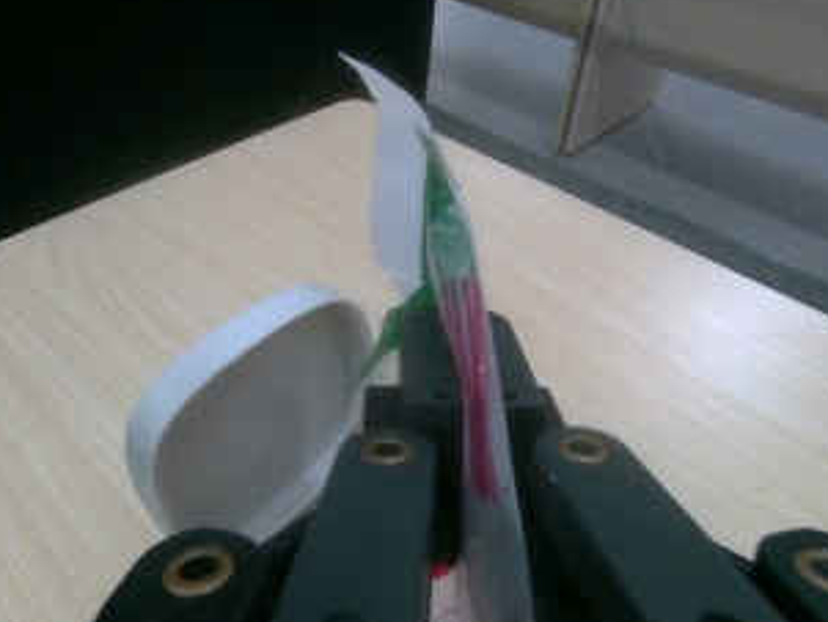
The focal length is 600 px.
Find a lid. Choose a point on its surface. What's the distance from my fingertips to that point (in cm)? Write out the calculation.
Where the fingertips would meet: pixel (439, 346), depth ~ 11.2 cm
Lid: pixel (246, 414), depth ~ 15.1 cm
Forward = object depth - fingertip depth = 15.1 - 11.2 = 3.9 cm
Right of the fingertips ~ -4.6 cm
Down from the fingertips ~ 1.9 cm
Straight-line distance = sqrt(forward**2 + right**2 + down**2) = sqrt(3.9**2 + (-4.6)**2 + 1.9**2) = 6.3 cm
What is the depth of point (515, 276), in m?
0.437
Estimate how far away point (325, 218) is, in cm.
48.2
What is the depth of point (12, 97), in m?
0.852
